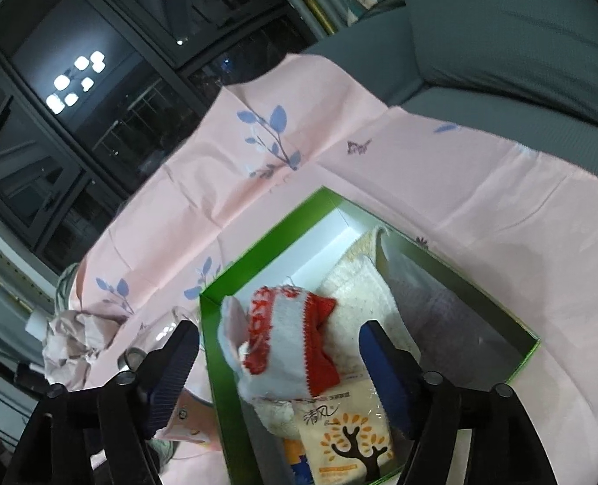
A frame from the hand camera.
depth of the surface at (140, 451)
Round it. Spell it out. Four centimetres.
How far away does the surface at (369, 347) sit from the point where this was shot? Round it. Spell it out. Ten centimetres.
Can you tell how far the surface at (172, 123) is from the camera? Round it. Spell it out. One hundred five centimetres.
Looking at this photo, is the surface at (460, 178) or the surface at (359, 273) farther from where the picture was taken? The surface at (460, 178).
